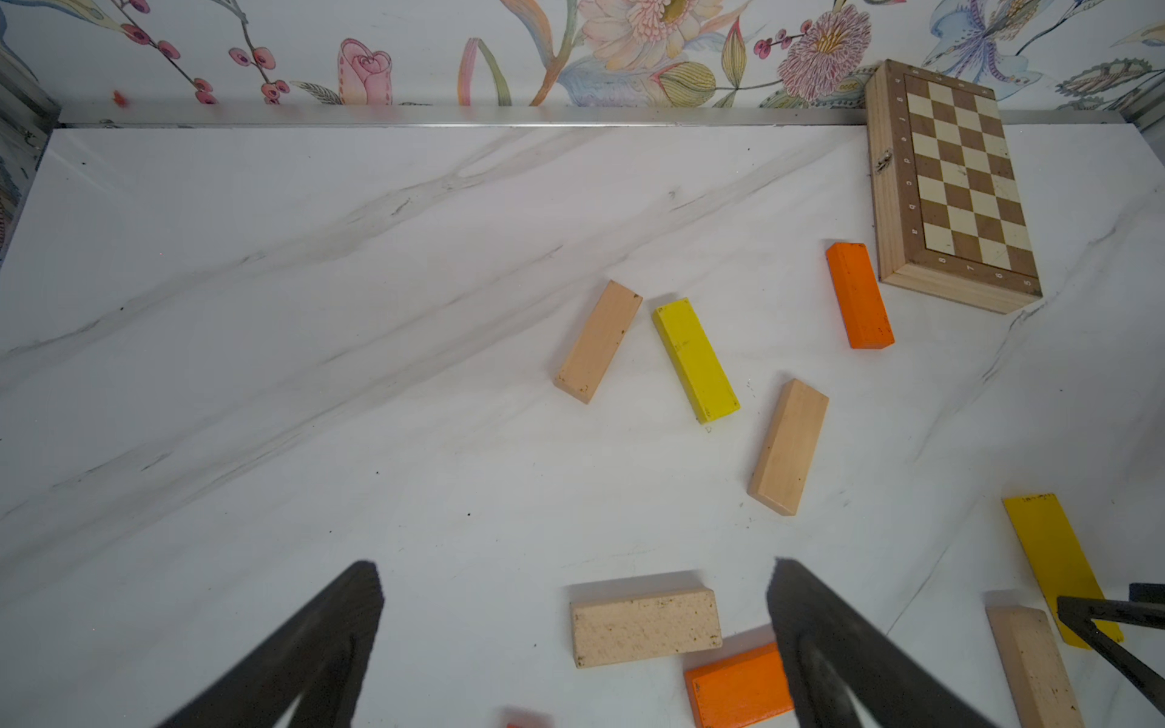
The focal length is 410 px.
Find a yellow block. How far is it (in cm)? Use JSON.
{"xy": [681, 332], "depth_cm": 30.9}
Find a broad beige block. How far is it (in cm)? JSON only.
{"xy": [657, 625], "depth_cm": 24.2}
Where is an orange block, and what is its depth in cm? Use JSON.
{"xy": [855, 284], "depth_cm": 34.2}
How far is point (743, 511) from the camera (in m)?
0.283
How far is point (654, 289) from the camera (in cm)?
33.6
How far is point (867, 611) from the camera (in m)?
0.270
